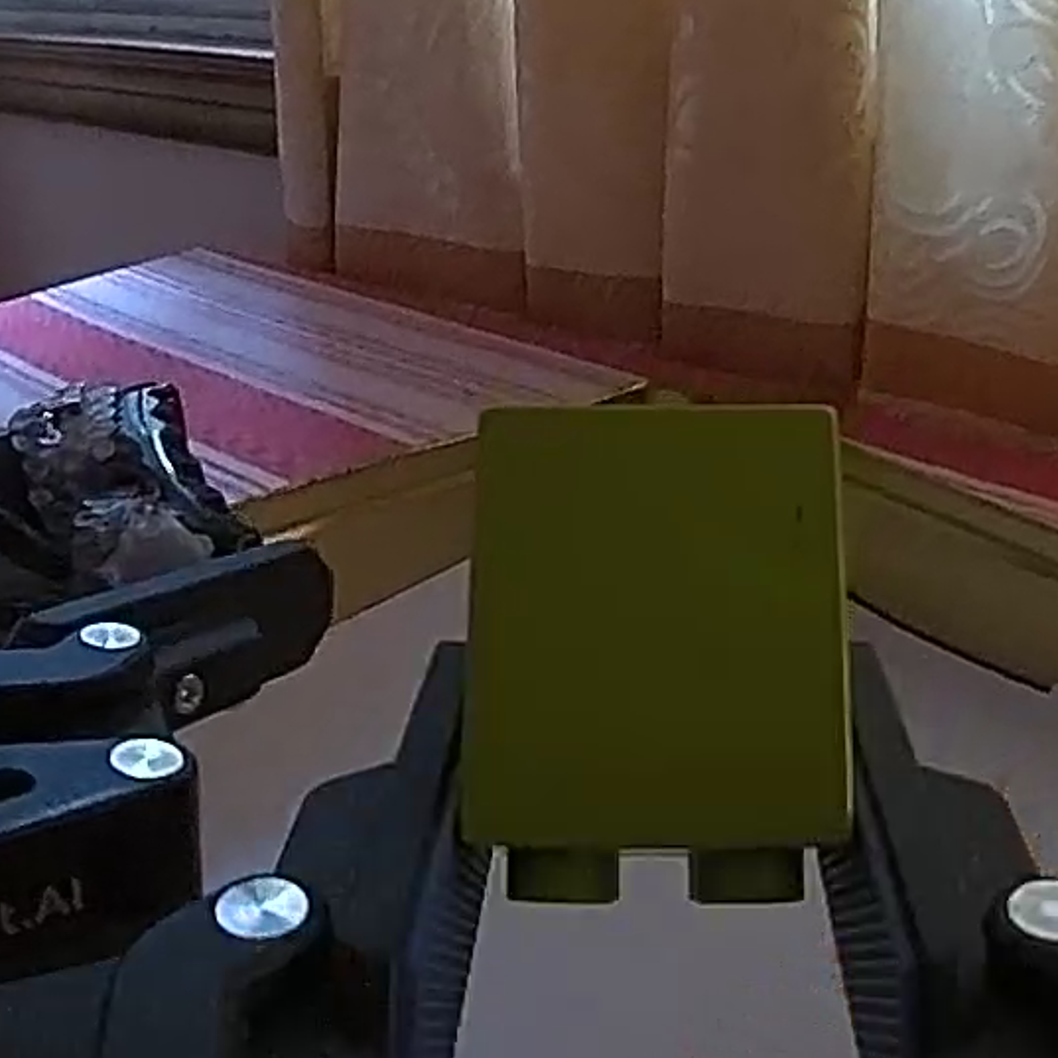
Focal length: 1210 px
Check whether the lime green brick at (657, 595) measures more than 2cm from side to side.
Yep
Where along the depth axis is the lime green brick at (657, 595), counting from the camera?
4in
